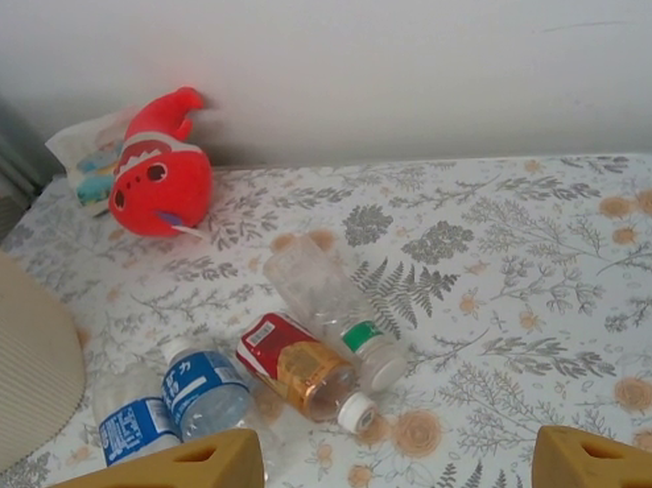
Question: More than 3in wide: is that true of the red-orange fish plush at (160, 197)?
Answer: yes

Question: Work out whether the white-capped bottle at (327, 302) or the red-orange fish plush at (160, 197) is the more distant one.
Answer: the red-orange fish plush

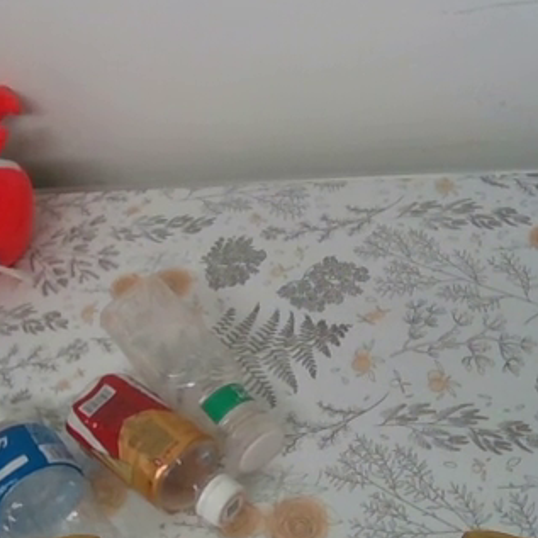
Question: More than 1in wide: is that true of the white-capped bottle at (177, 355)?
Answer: yes

